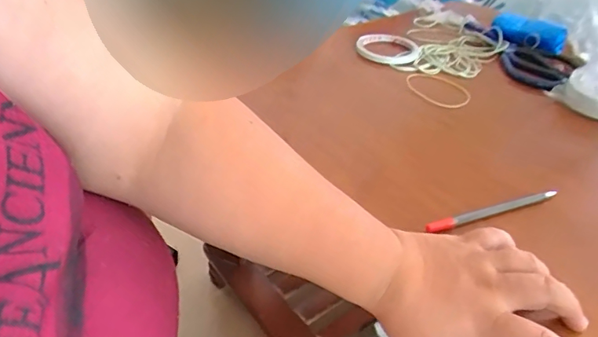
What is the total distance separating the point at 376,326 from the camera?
0.705 metres

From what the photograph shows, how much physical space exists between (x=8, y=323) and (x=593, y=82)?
0.628 metres

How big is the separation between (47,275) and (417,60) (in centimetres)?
56.9

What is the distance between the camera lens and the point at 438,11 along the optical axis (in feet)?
2.578

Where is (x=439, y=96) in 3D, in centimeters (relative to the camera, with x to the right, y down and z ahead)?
(17.7, -9.1, 58.1)

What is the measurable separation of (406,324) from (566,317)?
0.376 feet

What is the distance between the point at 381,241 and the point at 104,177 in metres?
0.184

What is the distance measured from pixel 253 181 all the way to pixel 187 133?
0.049 meters

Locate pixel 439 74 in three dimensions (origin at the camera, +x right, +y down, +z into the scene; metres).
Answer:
(0.190, -0.128, 0.622)

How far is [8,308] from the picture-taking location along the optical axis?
170 millimetres

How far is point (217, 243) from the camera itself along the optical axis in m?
0.316

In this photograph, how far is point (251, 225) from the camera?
0.290 meters

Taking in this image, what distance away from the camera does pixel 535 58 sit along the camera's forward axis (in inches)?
26.34

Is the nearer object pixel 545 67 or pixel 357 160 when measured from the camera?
pixel 357 160

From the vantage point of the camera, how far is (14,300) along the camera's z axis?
0.173m

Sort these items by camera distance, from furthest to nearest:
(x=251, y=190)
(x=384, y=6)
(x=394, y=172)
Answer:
(x=384, y=6), (x=394, y=172), (x=251, y=190)

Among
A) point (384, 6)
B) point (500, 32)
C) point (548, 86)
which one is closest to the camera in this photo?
point (548, 86)

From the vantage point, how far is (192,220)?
11.78 inches

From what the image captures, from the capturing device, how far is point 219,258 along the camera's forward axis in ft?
2.624

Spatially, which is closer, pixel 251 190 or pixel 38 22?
pixel 38 22

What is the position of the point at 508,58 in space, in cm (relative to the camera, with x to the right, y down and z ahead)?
(30.4, -16.0, 66.6)

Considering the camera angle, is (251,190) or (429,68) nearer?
(251,190)

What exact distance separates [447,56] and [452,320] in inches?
18.33
